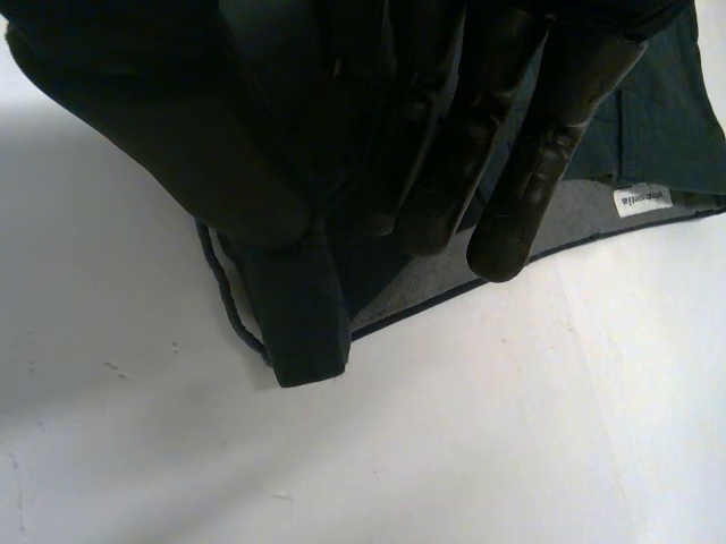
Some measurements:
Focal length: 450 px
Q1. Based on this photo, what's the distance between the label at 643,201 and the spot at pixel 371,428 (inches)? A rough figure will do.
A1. 10 in.

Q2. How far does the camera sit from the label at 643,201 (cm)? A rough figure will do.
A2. 29 cm.

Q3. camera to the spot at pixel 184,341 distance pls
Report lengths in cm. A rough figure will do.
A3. 13 cm.

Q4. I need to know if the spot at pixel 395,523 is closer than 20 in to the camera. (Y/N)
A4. Y.

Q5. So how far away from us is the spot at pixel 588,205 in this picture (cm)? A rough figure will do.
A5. 25 cm.

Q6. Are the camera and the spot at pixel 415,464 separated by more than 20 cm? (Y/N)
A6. N.

